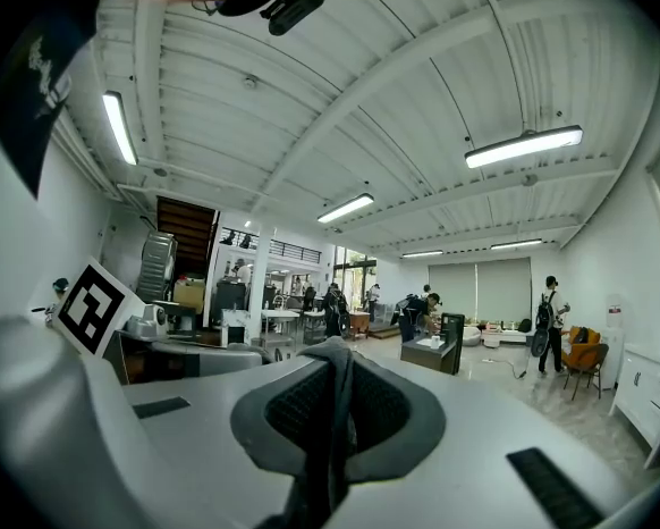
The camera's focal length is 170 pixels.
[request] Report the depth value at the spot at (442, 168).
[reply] 1.74 metres
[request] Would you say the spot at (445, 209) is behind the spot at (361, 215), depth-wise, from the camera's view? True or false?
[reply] false
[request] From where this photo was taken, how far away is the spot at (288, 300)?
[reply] 4.41 metres
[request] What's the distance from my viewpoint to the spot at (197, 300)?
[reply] 2.67 metres
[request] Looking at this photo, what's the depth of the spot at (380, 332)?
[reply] 5.02 metres
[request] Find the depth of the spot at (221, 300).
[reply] 3.17 metres
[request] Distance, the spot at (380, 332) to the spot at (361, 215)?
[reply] 3.65 metres
